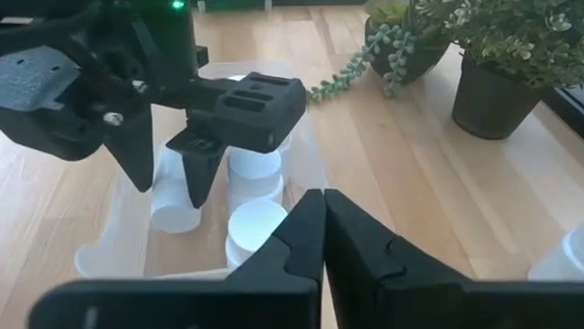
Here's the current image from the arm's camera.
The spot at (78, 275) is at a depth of 252mm.
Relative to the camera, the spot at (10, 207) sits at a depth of 288mm.
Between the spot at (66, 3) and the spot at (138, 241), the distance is 189mm.
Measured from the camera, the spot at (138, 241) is 273mm away.
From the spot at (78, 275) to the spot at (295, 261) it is 249mm.
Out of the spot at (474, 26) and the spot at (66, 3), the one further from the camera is the spot at (474, 26).
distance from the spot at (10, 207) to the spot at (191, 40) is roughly 227mm
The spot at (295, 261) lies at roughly 64mm from the camera.
